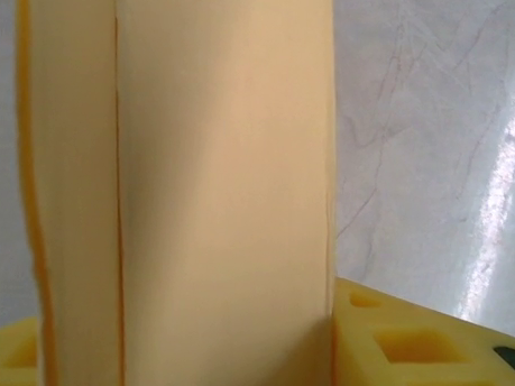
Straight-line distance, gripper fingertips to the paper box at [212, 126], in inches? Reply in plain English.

Measured from the fingertips, the paper box at [212, 126] is 1.9 in away.

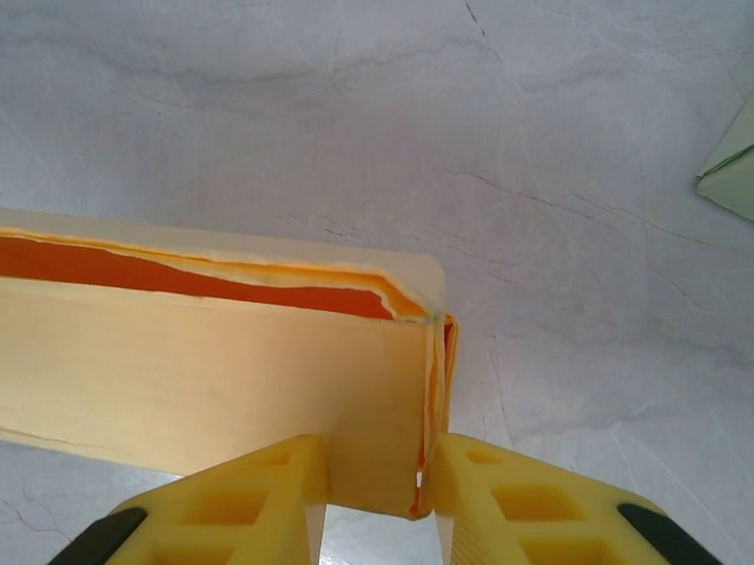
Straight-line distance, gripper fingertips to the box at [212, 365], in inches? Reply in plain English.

Measured from the fingertips, the box at [212, 365] is 1.5 in away.

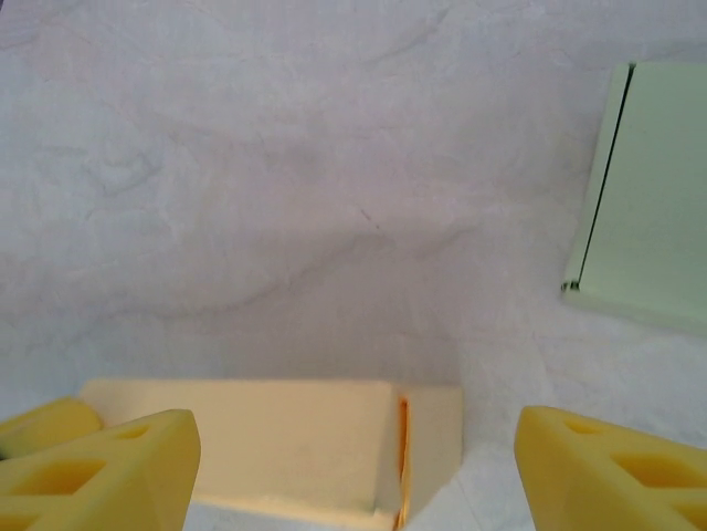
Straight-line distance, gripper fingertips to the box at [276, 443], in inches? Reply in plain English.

Measured from the fingertips, the box at [276, 443] is 2.6 in away.

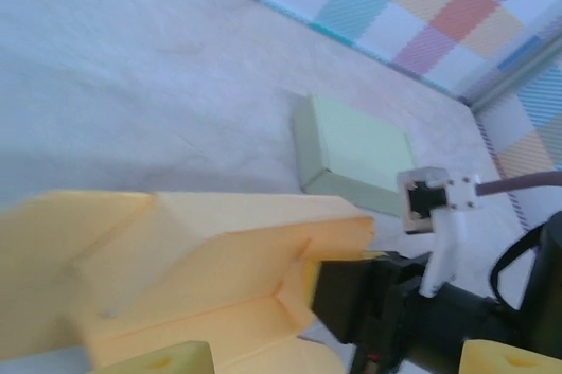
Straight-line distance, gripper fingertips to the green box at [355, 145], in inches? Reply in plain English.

Measured from the fingertips, the green box at [355, 145] is 14.5 in away.

